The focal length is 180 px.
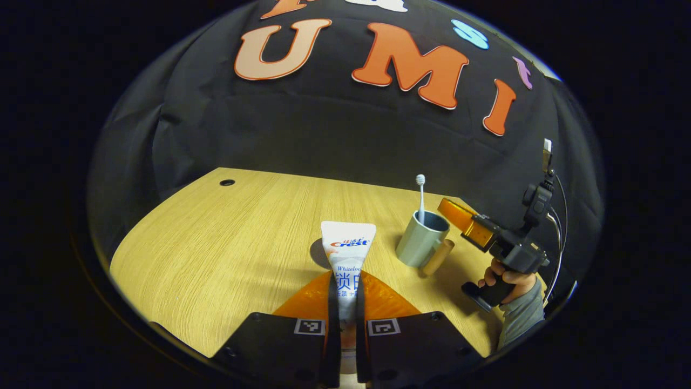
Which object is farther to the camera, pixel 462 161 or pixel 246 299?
pixel 462 161

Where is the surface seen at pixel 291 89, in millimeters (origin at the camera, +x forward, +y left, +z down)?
(419, 170, -387)

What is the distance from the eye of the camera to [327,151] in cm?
58.8

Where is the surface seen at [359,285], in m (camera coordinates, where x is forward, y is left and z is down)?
(0.111, -0.010, 0.071)

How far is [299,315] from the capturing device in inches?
2.88

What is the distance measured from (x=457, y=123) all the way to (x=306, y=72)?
581 millimetres

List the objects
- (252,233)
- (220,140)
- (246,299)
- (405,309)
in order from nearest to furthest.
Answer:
1. (405,309)
2. (246,299)
3. (252,233)
4. (220,140)

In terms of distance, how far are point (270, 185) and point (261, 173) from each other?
11.1cm

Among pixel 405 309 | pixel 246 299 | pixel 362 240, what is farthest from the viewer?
pixel 246 299

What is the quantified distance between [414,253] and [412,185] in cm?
46.6

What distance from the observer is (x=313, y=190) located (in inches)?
22.63

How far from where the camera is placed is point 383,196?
61.6cm

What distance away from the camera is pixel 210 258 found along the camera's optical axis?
0.248 m

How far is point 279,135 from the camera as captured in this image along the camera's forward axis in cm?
52.8

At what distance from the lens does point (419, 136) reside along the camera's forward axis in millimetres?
560

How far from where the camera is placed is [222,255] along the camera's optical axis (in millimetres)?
265

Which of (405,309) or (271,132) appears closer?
(405,309)

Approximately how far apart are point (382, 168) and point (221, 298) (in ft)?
2.194

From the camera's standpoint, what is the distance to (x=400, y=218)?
0.505 metres

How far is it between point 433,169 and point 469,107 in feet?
1.162

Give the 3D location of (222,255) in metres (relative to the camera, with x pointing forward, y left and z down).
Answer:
(0.266, 0.250, 0.128)

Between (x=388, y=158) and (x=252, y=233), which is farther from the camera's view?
(x=388, y=158)

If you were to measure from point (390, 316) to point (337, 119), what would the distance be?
574 mm
